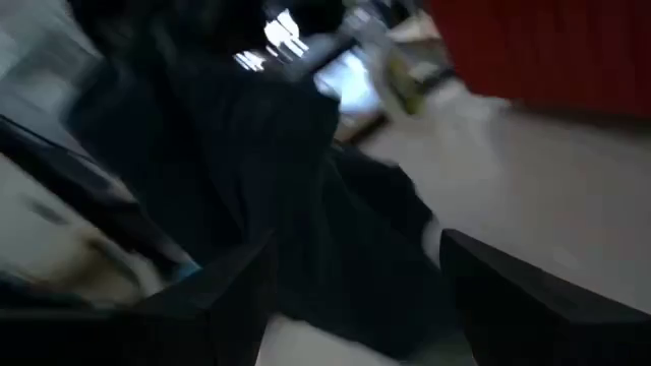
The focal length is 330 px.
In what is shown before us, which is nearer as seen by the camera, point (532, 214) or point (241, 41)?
point (241, 41)

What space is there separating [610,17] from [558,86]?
0.339 feet

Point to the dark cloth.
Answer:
(305, 204)

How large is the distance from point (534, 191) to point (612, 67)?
128 mm

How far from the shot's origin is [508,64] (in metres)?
0.393

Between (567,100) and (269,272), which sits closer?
(269,272)

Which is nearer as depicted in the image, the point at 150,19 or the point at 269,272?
the point at 269,272

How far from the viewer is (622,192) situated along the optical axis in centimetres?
29.0

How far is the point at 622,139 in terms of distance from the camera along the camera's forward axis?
32.9cm

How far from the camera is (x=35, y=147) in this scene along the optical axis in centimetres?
56.6

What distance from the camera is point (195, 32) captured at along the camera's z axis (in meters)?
0.207

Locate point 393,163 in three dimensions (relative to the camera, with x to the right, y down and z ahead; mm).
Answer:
(112, -36, 559)

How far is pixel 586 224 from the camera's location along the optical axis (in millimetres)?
288

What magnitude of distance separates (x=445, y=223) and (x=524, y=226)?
0.281 feet

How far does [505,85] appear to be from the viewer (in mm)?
428

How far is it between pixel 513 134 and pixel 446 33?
0.541 ft

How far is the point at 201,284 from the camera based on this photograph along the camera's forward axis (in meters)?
0.067

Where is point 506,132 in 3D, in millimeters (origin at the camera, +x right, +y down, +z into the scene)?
(242, -70, 444)
